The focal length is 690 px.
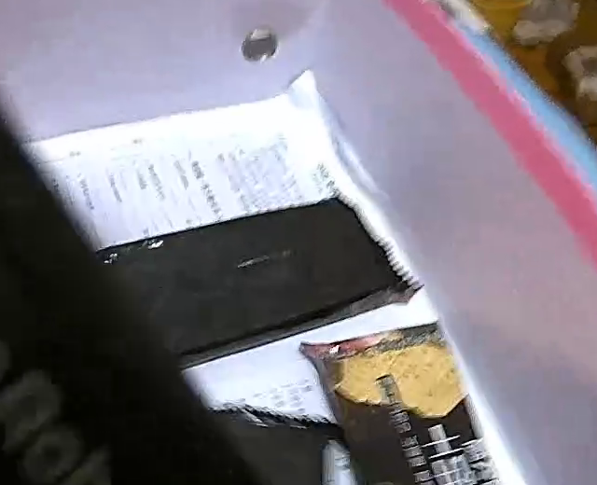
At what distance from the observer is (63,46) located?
0.907 ft

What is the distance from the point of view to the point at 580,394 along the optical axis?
0.219m

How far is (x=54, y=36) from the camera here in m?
0.271

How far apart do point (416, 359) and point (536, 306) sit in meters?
0.059

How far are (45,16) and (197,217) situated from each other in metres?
0.113

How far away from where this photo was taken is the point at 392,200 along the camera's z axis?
12.60 inches

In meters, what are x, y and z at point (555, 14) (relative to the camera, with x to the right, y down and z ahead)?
(0.499, -0.454, 1.244)

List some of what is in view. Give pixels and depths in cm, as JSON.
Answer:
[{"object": "cracker packet", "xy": [414, 417], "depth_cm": 25.9}, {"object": "plain bar", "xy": [265, 277], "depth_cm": 29.5}]

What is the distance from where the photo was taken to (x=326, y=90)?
34.5cm

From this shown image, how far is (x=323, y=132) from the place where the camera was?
0.356 m

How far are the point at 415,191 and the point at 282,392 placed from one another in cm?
10.3

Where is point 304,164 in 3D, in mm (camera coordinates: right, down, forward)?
(3, -39, 347)

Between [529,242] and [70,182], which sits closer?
[529,242]

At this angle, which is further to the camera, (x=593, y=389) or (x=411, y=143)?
(x=411, y=143)

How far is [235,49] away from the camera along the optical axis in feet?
1.056

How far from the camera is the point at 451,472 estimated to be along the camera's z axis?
24.6cm

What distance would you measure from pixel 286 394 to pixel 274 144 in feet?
0.449
